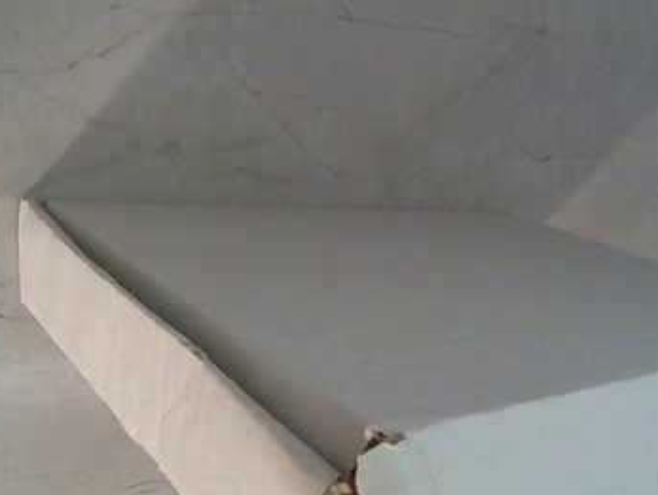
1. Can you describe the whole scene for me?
A shallow, pale box with an open top sits on a light grey, marble-like surface. Its near corner is torn and ragged, and a shadow falls across the inside and the surface behind it. Nothing can be seen inside the part of the box that is in view.
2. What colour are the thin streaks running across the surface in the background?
The thin streaks are brownish.
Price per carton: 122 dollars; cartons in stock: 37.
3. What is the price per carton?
122 dollars
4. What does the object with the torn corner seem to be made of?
It seems to be made of cardboard.
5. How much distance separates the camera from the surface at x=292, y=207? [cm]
23.7 cm.
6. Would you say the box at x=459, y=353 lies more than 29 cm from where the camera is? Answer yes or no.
No.
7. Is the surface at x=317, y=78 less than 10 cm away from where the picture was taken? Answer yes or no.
No.
